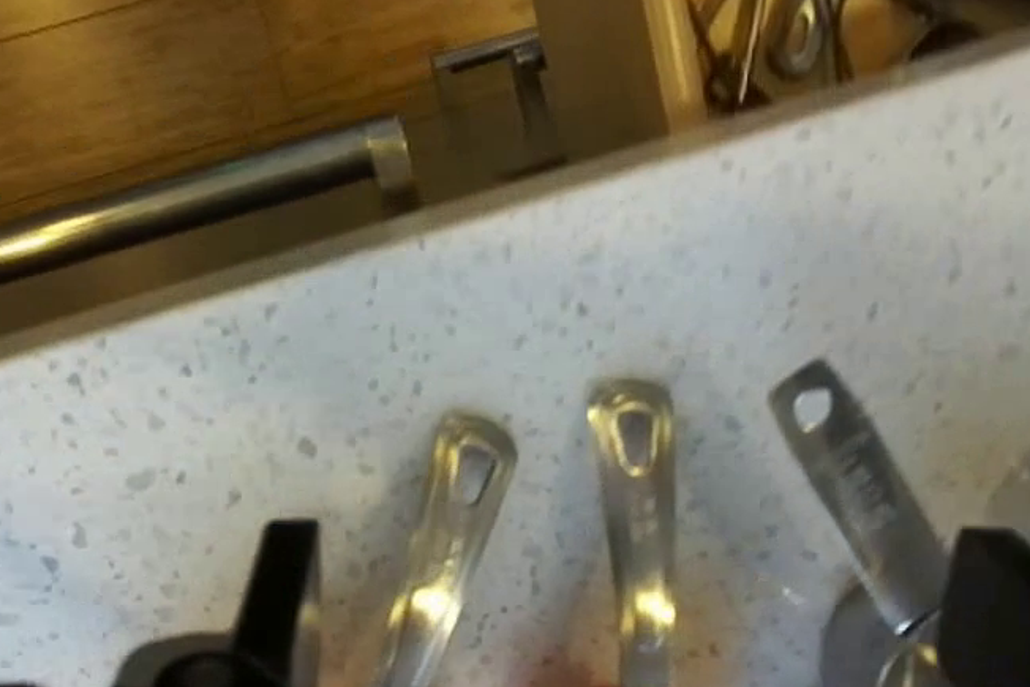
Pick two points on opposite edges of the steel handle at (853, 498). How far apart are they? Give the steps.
Actual span: about 1.8 cm
Edges: (828, 513), (897, 472)
Apparent span = sqrt((897 - 828)^2 + (513 - 472)^2) = 80 px
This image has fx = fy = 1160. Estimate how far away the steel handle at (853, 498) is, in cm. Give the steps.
Depth = focal length * actual span / apparent span = 1160 * 1.8 / 80 = 26.1 cm
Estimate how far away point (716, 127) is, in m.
0.28
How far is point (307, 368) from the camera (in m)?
0.26
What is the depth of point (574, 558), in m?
0.28
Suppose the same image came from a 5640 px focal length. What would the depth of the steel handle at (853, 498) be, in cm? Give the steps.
Depth = focal length * actual span / apparent span = 5640 * 1.8 / 80 = 126.9 cm
